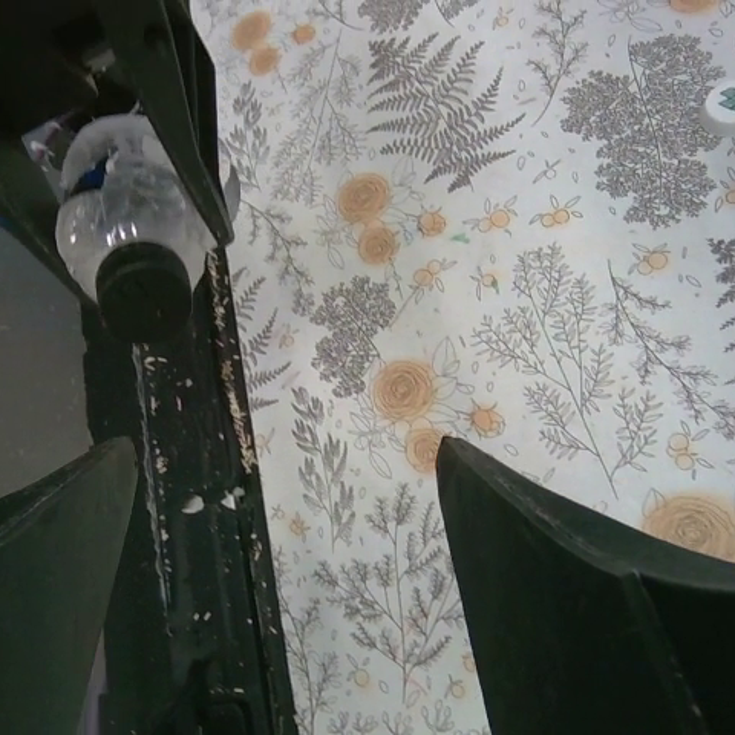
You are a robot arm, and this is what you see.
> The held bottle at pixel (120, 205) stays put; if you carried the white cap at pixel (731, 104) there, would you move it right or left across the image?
left
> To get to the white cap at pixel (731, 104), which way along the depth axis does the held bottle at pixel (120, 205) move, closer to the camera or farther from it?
farther
